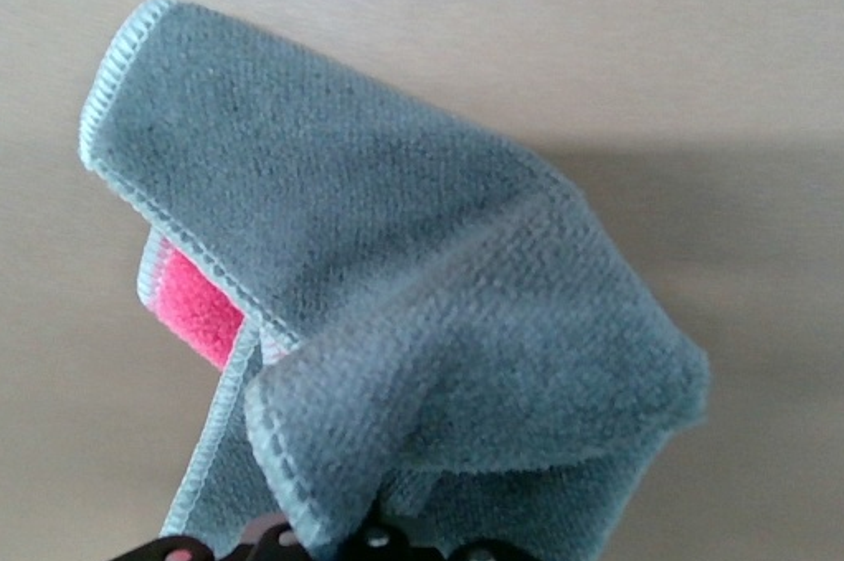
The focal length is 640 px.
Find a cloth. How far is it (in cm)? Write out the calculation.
Pixel: (445, 352)
Edges: (280, 509), (456, 119)
Size in pixels = sqrt((456 - 280)^2 + (509 - 119)^2) = 428 px
Actual size ≈ 8.9 cm
Depth = focal length * actual size / size in pixels = 640 * 8.9 / 428 = 13.3 cm
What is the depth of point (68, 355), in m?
0.176
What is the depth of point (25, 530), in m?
0.194
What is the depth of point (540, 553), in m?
0.142
